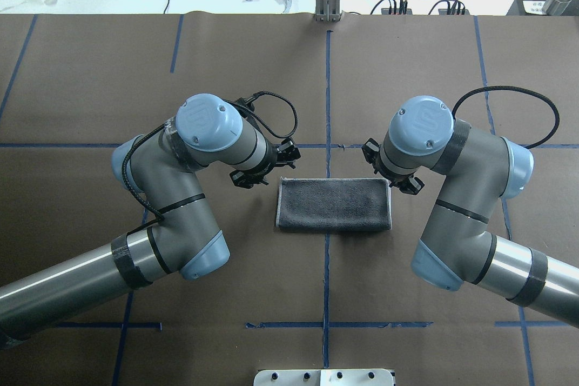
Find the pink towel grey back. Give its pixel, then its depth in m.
(315, 204), 0.836 m
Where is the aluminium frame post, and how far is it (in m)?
(327, 8), 0.992 m
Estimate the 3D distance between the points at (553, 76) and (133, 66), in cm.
108.6
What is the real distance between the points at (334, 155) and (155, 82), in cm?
49.5
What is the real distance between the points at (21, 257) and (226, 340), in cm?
47.2
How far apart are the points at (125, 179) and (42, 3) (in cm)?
106.8
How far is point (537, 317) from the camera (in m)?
0.764
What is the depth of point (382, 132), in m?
0.907
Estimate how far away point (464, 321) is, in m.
0.759
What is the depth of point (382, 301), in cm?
77.1
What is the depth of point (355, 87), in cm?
95.6
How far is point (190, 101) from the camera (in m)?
0.502
